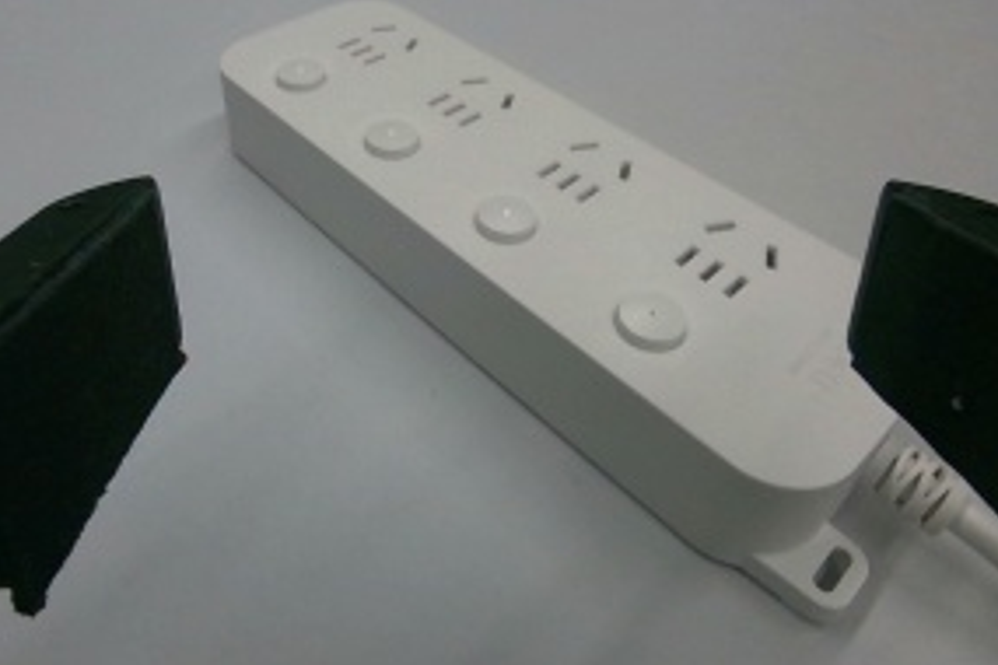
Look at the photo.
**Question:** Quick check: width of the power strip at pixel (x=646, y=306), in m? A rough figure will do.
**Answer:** 0.07 meters.

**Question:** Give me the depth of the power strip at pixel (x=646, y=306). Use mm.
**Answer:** 159 millimeters.

